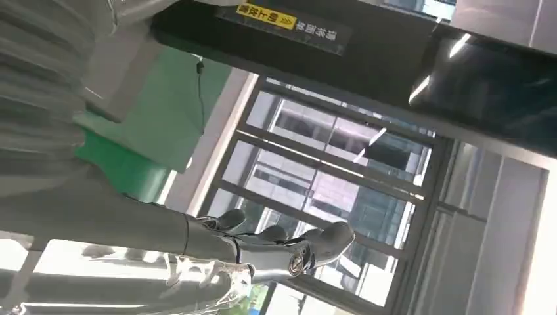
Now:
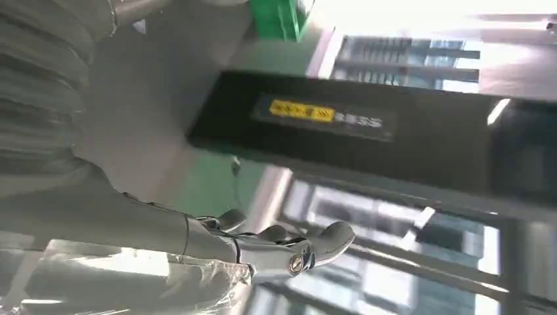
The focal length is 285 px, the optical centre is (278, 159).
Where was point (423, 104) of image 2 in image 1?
[376, 23]
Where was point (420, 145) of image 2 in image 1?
[365, 60]
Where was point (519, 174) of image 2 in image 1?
[434, 93]
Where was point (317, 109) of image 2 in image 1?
[281, 16]
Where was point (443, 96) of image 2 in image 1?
[395, 17]
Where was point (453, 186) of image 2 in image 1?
[383, 98]
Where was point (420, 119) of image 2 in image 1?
[370, 36]
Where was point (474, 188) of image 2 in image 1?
[399, 101]
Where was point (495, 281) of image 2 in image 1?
[419, 191]
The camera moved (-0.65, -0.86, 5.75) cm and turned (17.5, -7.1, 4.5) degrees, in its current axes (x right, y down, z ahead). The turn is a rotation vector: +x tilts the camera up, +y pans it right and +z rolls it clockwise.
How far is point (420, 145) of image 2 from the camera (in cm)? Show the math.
Match in image 1: (365, 60)
Lens distortion: small
With the camera's turn undone = (365, 60) rotated by (-17.5, 7.1, -4.5) degrees = (394, 141)
Shift in x = 394 - 420 = -26 px
Pixels from centre = 394 - 278 = 116 px
Depth = (focal length * move right - pixels from centre * move ahead) / shift = (285 * (-0.65) - 116 * 5.75) / (-26) = (-185.25 - 667) / (-26) = -852.25 / (-26) = 32.8 cm
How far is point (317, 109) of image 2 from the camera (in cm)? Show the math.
Match in image 1: (281, 16)
Lens distortion: small
With the camera's turn undone = (281, 16) rotated by (-17.5, 7.1, -4.5) degrees = (308, 111)
Shift in x = 308 - 317 = -9 px, too small to triangulate
Estimated depth ≈ 38.9 cm
